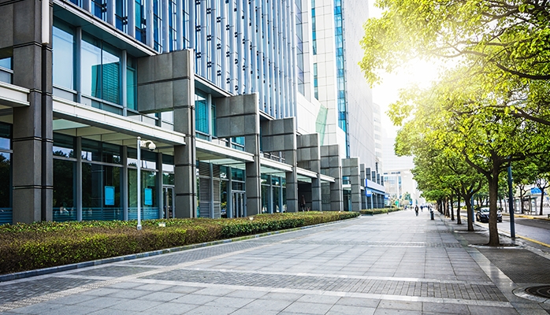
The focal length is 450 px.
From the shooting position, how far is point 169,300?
25.3 ft

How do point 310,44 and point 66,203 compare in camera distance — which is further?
point 310,44

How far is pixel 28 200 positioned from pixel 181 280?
23.7ft

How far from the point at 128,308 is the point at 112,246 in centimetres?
619

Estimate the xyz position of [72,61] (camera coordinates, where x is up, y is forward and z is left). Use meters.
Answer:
(4.22, 19.94, 8.95)

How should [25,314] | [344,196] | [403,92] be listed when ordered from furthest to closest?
[344,196] → [403,92] → [25,314]

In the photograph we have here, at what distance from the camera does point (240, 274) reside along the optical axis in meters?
10.5

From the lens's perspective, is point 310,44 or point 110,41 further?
point 310,44

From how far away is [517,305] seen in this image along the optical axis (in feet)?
23.5

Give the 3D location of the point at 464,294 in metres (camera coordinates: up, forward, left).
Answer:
(-2.45, 8.09, -3.39)

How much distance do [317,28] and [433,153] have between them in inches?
2047

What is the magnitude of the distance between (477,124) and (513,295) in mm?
4448

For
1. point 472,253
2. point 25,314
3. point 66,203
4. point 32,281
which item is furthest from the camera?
point 66,203

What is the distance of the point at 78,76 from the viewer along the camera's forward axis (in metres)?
20.0

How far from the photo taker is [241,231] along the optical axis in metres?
21.3

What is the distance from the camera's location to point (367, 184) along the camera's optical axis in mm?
75875

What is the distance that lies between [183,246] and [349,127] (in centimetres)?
6195

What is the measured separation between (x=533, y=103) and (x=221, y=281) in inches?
380

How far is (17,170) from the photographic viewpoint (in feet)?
46.6

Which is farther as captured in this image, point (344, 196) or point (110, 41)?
point (344, 196)

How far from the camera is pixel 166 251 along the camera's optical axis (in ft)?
49.1

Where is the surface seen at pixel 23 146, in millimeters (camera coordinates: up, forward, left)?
(355, 14047, 7826)

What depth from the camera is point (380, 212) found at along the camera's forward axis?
7125 centimetres
